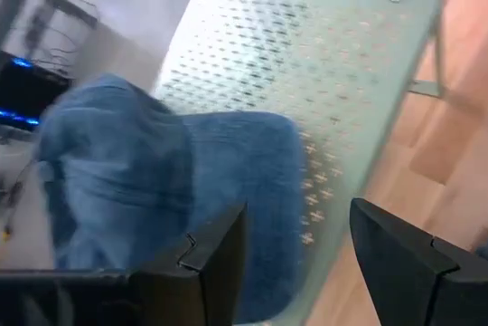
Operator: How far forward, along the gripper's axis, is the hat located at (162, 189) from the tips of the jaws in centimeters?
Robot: 7.9
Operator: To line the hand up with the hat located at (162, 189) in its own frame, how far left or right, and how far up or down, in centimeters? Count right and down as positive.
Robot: (-8.3, 2.6)
